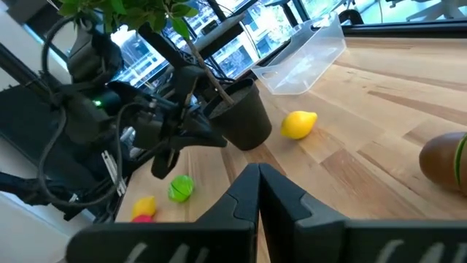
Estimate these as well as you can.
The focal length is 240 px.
Assuming the axes x right, y down, z forward, what is the location of the yellow lemon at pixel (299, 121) in cm relative to the camera?
9.9, -1.6, 38.0
